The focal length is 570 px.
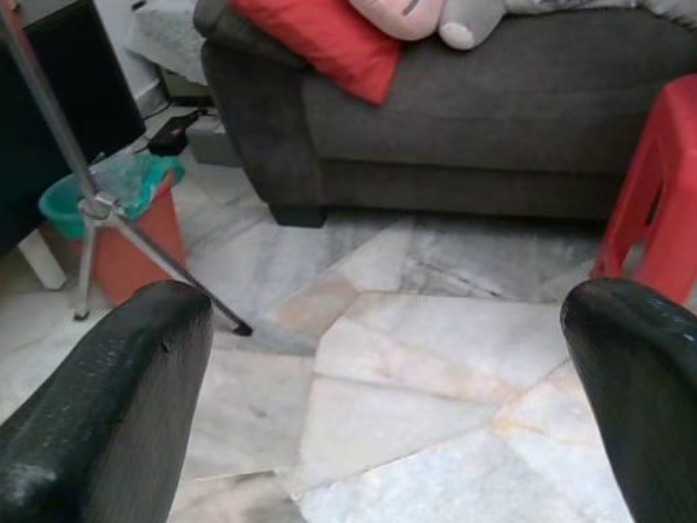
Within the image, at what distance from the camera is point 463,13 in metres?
1.002

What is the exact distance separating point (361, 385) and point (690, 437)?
0.990 metres

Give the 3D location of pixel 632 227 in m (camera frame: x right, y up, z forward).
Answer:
(0.505, 0.060, 0.996)

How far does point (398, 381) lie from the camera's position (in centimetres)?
102.9

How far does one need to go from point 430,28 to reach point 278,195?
0.534m

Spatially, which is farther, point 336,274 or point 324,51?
point 336,274

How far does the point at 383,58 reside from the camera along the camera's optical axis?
104.1 centimetres

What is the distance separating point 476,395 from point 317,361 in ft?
1.012

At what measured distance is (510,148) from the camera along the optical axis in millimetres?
1070

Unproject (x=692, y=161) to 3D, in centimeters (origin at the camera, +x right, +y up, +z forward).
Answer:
(43.6, 12.7, 71.1)

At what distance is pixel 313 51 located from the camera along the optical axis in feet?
3.350

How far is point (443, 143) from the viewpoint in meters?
1.104

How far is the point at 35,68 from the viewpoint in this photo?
2.794 feet

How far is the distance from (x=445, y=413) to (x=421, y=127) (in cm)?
53.5

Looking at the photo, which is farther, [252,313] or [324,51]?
[252,313]

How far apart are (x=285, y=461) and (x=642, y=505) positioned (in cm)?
92.4

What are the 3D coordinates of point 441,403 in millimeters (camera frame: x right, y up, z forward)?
(162, -248, 979)

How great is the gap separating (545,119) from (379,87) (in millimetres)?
307

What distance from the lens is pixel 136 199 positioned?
3.607 feet

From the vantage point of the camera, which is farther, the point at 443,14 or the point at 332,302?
the point at 332,302

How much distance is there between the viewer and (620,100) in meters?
0.966
